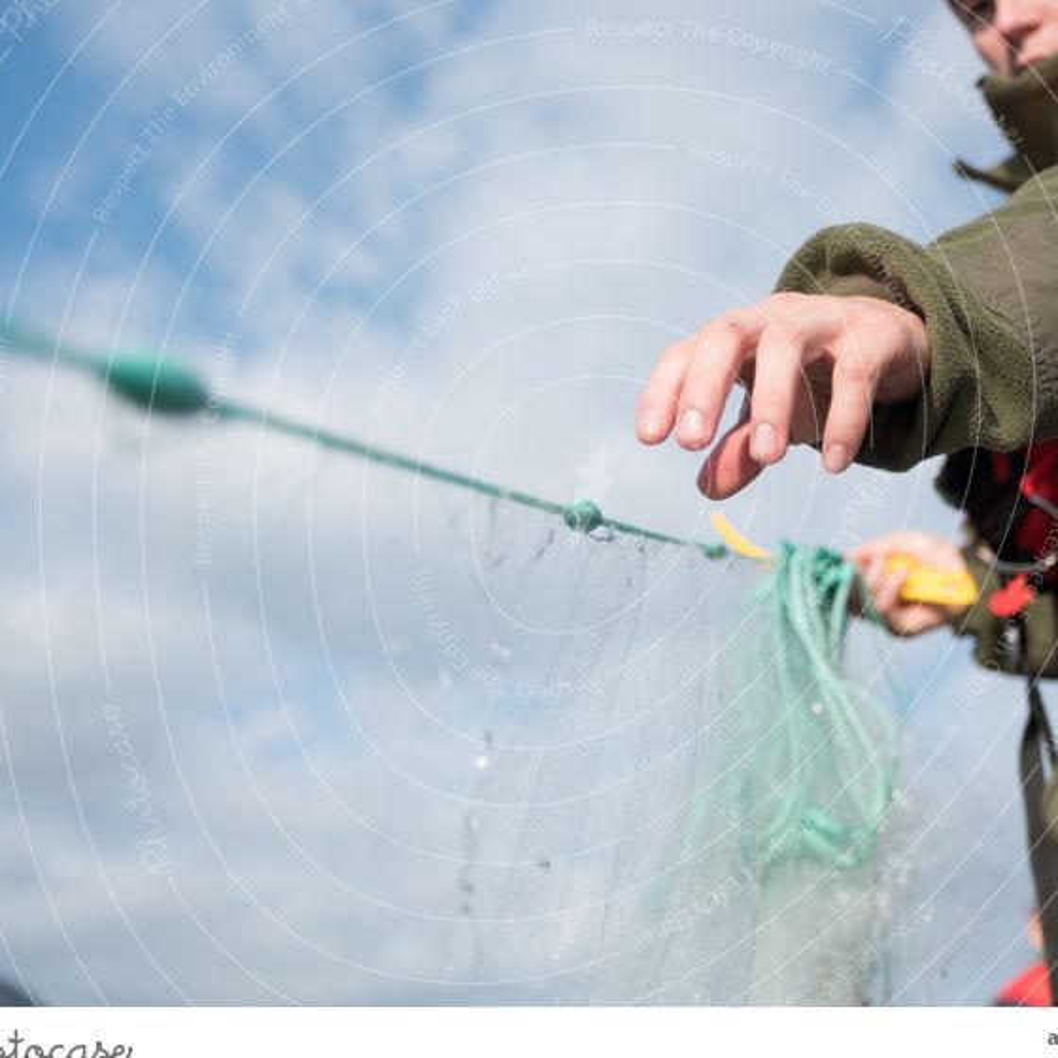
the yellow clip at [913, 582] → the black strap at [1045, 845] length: 1.1 feet
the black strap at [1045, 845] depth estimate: 4.7 feet
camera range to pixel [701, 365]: 3.1 feet
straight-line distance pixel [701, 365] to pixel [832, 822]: 2.4 feet
